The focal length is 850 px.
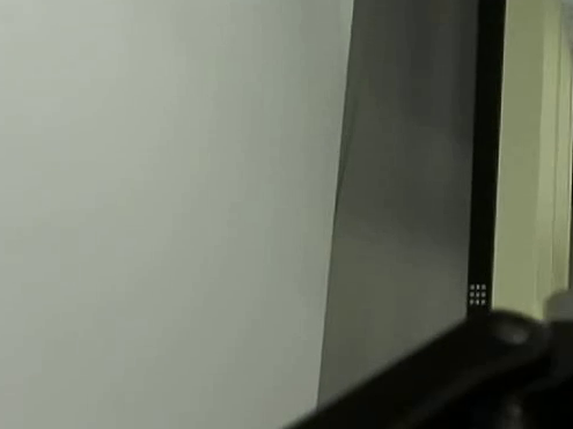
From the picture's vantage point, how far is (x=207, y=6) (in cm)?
119.5

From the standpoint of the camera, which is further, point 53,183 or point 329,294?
point 329,294

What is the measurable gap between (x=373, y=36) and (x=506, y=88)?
0.306 meters

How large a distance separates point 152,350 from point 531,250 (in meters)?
0.490

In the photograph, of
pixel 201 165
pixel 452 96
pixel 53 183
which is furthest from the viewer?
pixel 452 96

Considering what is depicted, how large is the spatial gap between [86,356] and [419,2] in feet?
2.740

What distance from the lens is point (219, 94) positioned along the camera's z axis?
3.929 ft

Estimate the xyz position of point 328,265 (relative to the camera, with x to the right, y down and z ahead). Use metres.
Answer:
(0.065, 0.076, 1.299)

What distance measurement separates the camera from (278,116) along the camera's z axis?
126.1 centimetres

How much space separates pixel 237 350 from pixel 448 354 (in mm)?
1081

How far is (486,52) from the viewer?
1.526m

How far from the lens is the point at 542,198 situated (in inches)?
43.41

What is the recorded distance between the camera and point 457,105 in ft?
5.076

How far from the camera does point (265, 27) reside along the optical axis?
1.259 metres

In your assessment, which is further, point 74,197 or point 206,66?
point 206,66

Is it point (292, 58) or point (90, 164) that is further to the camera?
point (292, 58)

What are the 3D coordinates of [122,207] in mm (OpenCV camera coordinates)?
(-191, -10, 1089)

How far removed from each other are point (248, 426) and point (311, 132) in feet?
1.408

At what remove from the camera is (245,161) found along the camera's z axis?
3.989 feet

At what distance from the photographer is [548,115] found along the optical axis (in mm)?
1135

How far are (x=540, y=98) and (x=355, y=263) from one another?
392mm

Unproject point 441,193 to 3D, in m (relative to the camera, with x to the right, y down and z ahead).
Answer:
(0.274, -0.036, 1.496)

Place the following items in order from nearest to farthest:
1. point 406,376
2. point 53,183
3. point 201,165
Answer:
point 406,376
point 53,183
point 201,165
